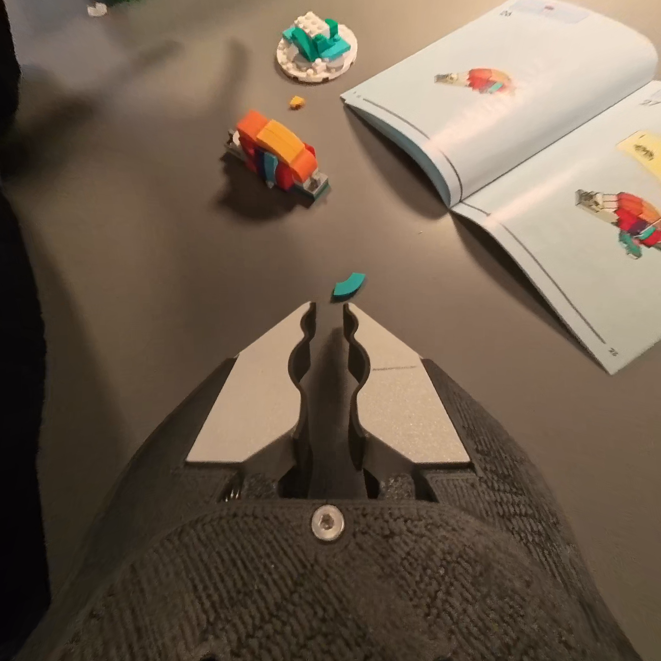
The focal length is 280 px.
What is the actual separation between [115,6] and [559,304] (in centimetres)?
45.5

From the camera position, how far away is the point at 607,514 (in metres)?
0.125

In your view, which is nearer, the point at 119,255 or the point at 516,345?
the point at 516,345

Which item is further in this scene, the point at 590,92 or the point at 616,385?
the point at 590,92

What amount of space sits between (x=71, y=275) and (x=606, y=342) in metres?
0.320

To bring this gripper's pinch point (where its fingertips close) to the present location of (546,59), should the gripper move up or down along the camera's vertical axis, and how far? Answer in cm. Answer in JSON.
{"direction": "up", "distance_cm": 16.5}

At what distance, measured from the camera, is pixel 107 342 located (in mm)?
169

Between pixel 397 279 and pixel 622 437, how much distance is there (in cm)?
13.3

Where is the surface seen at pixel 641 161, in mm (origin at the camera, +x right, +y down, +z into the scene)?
(181, -99, 162)

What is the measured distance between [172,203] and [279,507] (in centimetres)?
21.2

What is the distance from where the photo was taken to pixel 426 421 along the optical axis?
73 mm

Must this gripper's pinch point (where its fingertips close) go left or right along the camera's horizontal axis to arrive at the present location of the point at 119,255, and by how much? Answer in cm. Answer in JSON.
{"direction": "left", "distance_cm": 14.0}

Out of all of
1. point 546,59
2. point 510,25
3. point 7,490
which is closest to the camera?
point 7,490

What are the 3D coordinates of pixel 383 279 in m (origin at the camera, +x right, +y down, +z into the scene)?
(0.031, -0.031, 0.166)

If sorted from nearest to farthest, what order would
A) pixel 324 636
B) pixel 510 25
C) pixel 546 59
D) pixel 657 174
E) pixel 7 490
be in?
pixel 324 636, pixel 7 490, pixel 657 174, pixel 546 59, pixel 510 25

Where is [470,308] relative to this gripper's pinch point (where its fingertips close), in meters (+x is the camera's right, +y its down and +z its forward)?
(0.079, 0.001, 0.004)

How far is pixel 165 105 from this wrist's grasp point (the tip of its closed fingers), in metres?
0.222

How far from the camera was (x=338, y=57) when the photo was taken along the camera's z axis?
0.211 m

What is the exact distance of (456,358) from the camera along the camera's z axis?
150 mm

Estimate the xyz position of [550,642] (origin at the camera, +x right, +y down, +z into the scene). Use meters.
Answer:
(0.030, 0.043, 0.038)

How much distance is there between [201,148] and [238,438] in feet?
0.736

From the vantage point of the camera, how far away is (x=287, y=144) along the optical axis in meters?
0.167

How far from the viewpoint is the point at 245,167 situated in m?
0.197

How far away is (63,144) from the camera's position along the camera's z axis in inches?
8.59

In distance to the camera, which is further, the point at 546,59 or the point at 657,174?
the point at 546,59

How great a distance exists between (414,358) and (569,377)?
10.6 cm

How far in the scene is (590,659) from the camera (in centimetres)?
3.7
